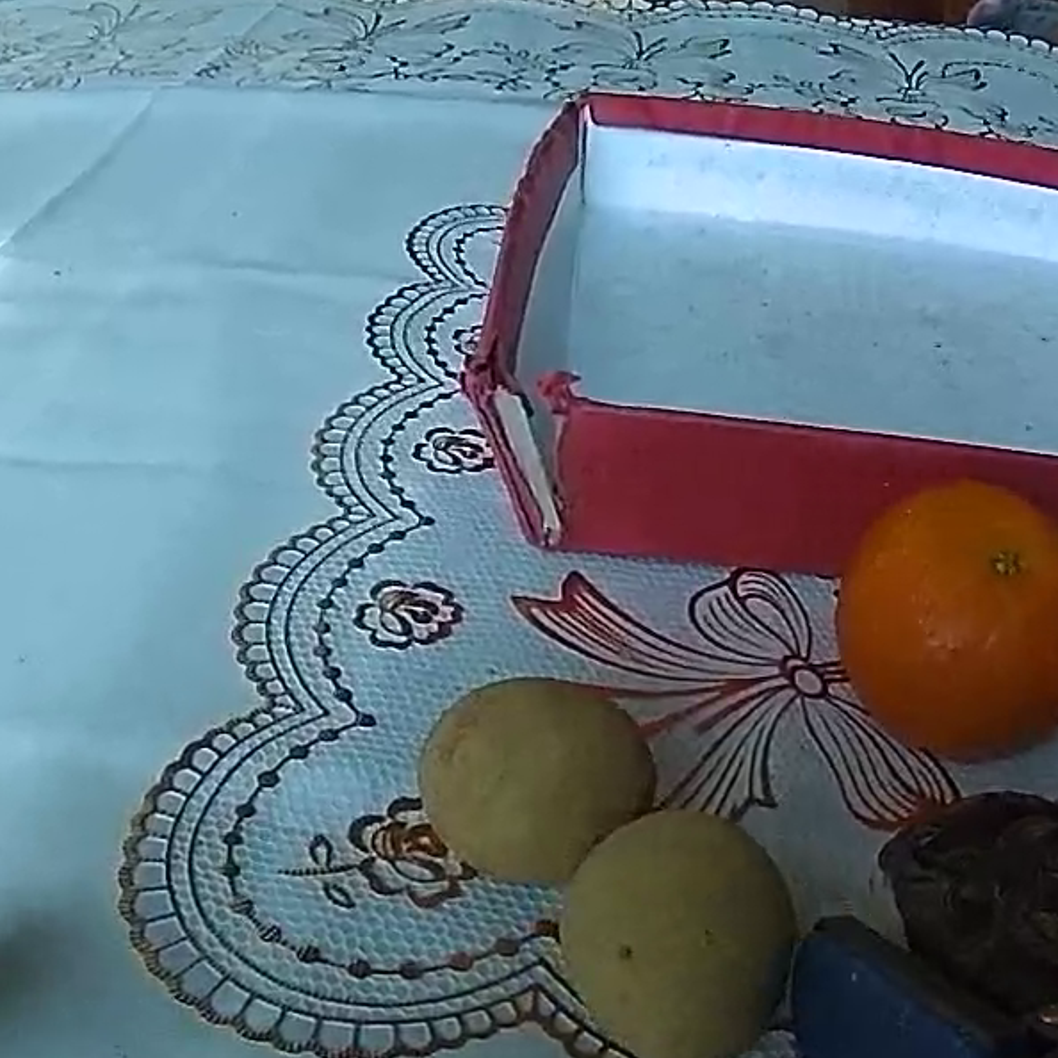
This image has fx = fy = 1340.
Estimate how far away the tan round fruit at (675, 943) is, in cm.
15.8
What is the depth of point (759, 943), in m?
0.147
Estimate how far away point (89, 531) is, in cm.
24.7
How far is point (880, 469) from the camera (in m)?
0.208
